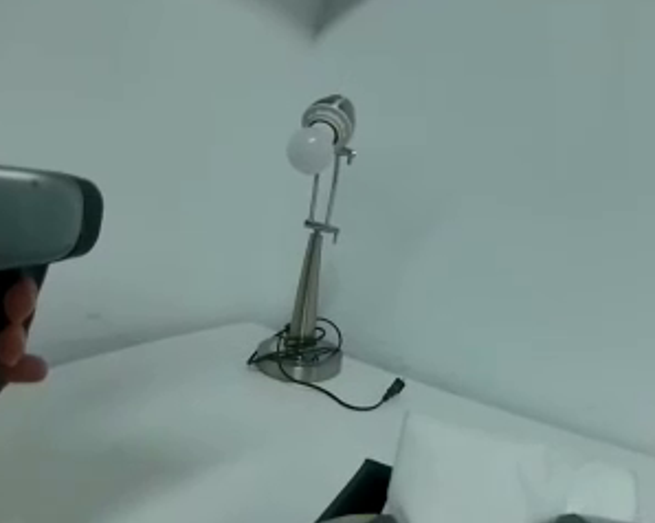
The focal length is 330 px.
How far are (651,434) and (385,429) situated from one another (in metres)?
0.44

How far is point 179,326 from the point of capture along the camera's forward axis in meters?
0.72

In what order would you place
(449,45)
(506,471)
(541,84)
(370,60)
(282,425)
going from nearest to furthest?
1. (506,471)
2. (282,425)
3. (541,84)
4. (449,45)
5. (370,60)

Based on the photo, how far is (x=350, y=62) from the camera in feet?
2.41

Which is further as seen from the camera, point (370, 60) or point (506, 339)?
point (370, 60)

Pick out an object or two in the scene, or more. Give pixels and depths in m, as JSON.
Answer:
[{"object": "box", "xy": [359, 491], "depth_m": 0.188}, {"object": "tissues", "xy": [467, 508], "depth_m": 0.084}]

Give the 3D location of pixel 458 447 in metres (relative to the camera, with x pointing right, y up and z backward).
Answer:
(0.043, -0.066, -0.100)

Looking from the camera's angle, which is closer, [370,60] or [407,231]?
[407,231]

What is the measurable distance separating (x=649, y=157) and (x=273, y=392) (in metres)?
0.68

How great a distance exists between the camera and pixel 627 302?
359 mm

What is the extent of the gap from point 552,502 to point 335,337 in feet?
2.09

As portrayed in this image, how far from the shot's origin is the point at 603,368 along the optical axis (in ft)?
1.22

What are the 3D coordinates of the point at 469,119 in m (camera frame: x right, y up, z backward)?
(0.226, 0.260, -0.553)

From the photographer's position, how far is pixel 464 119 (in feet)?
1.83

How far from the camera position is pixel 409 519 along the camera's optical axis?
0.09m

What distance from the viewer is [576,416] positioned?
389mm

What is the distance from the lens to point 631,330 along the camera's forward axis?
34.9 centimetres

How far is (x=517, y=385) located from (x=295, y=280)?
523 mm
